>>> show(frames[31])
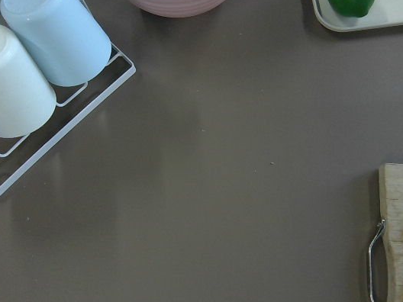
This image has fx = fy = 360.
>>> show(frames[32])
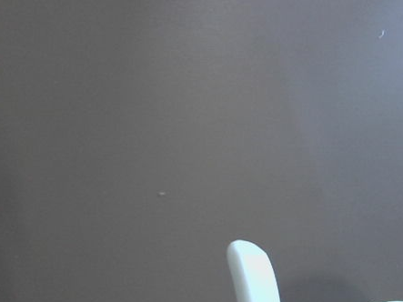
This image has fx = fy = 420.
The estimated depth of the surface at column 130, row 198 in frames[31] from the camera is 40.4 centimeters.
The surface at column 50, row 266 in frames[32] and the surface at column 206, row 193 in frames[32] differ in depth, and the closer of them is the surface at column 50, row 266 in frames[32].
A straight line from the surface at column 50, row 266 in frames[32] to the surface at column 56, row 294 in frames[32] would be 1.8 centimeters long.
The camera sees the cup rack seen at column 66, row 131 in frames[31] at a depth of 42.2 centimeters.
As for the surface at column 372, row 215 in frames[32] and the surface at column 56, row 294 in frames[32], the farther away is the surface at column 372, row 215 in frames[32].
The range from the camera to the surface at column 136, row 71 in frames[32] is 34.4 centimeters.
